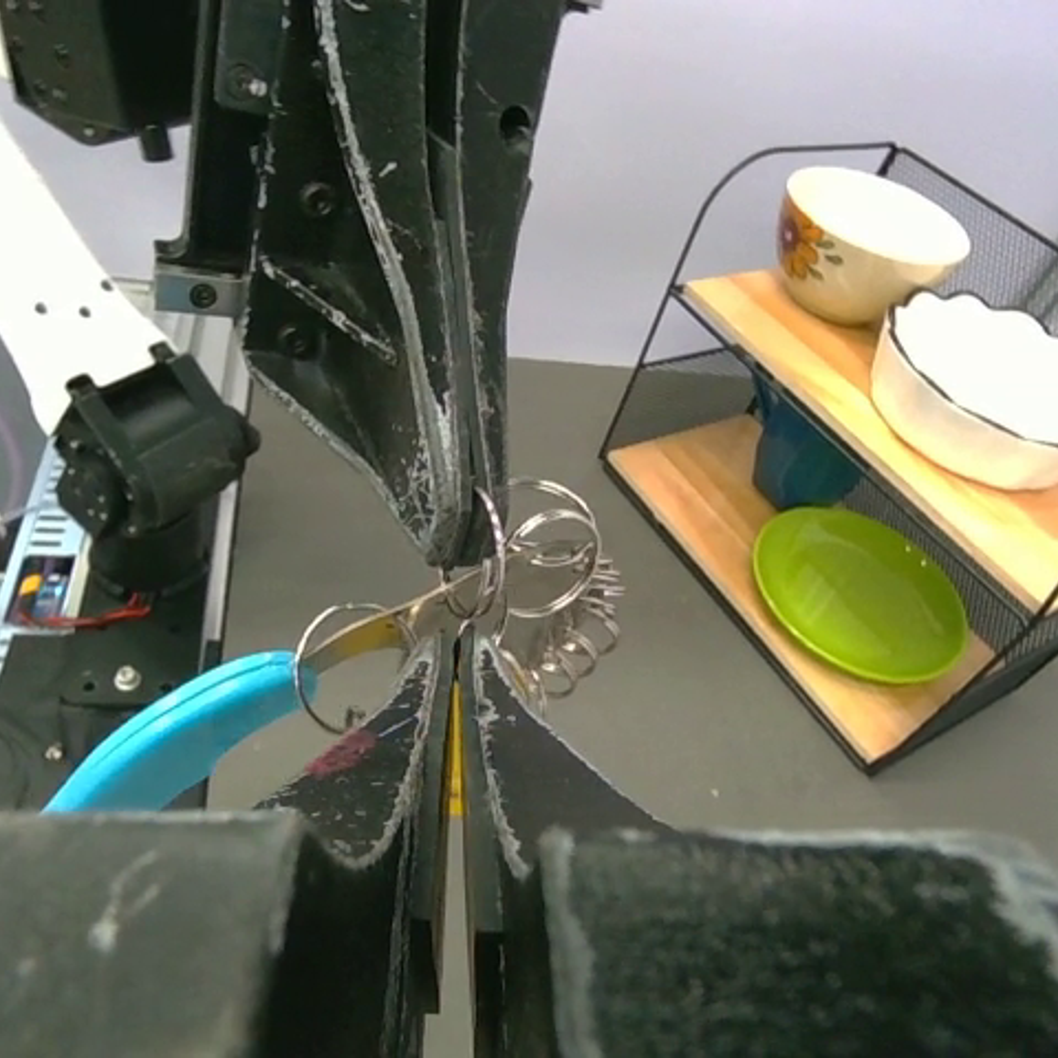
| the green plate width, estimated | 15 cm |
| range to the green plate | 60 cm |
